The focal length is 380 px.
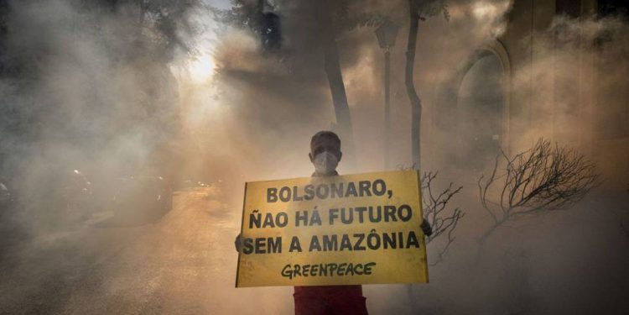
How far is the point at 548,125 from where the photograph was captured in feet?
20.9

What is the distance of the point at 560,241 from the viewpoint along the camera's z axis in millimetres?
4301

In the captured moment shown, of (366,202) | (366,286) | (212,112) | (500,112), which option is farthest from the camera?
(212,112)

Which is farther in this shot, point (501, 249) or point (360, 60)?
point (360, 60)

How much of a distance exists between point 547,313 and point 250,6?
6131mm

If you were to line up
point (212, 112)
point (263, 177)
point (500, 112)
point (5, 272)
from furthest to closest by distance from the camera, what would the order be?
1. point (212, 112)
2. point (263, 177)
3. point (500, 112)
4. point (5, 272)

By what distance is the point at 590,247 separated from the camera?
4.11 m

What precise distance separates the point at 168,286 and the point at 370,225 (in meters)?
3.25

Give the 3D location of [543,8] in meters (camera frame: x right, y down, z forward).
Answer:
(3.93, -2.54, 6.45)

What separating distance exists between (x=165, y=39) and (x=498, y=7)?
42.5 ft

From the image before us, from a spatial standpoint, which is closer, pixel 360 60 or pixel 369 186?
pixel 369 186

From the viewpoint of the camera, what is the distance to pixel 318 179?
247 cm

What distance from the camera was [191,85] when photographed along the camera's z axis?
27.3 m

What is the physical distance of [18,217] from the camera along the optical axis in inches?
354

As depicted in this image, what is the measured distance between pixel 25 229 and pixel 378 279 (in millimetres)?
8704

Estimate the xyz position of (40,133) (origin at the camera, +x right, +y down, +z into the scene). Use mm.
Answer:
(-10068, -863, 13852)

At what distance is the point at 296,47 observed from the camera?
6555mm

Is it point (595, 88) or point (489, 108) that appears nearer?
point (595, 88)

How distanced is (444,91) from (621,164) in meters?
4.74

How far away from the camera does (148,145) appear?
24.3 m

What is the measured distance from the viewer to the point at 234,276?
499 centimetres

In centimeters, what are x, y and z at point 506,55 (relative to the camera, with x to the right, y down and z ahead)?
(377, -199, 739)

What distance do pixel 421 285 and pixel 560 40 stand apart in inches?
188
